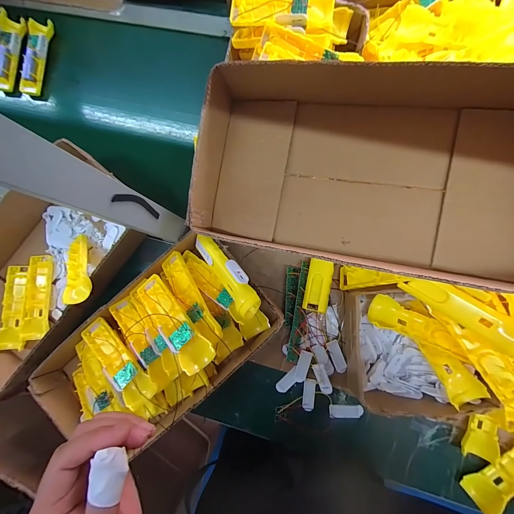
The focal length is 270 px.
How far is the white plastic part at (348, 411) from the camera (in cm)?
47.4
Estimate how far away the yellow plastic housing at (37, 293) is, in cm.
53.1
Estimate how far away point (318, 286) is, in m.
0.46
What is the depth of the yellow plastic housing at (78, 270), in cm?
49.0
